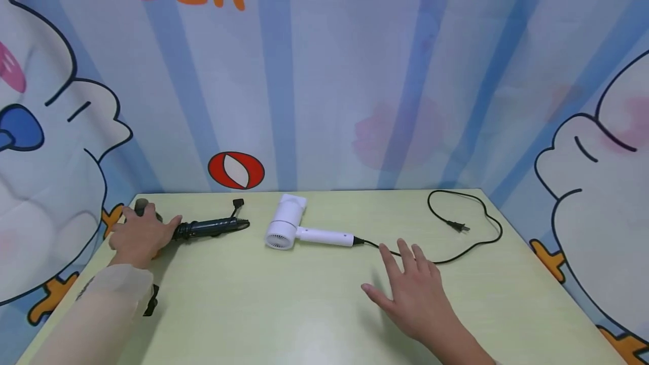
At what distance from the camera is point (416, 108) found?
592 mm

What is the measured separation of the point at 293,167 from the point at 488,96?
1.631 ft

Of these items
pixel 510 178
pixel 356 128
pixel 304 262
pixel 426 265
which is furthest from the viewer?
pixel 510 178

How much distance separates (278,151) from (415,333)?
493 mm

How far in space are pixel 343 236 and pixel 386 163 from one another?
0.26 m

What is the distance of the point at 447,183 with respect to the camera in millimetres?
798

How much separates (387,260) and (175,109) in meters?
0.54

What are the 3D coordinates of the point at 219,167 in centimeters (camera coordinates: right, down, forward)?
(-27.1, -4.4, 67.1)

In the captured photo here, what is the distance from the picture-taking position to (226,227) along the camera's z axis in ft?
1.99

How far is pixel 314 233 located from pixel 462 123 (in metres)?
0.46

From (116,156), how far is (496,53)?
87.7 centimetres

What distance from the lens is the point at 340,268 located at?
557 mm

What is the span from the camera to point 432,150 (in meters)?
0.69

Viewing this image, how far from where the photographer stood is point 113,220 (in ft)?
2.01

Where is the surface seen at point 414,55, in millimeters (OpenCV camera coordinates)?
(174, -275, 510)

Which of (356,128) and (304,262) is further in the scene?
(356,128)

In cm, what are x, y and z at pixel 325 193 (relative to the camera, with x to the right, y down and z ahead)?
(-0.1, 3.3, 75.9)

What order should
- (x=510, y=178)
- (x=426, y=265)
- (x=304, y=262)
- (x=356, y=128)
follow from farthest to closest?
(x=510, y=178) > (x=356, y=128) > (x=304, y=262) > (x=426, y=265)

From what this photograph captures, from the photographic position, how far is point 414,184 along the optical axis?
0.79 meters

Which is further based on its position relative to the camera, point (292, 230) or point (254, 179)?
point (254, 179)

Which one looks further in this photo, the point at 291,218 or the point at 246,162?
the point at 246,162

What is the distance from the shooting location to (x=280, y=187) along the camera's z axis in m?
0.74

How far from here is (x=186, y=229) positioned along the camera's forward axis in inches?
22.63
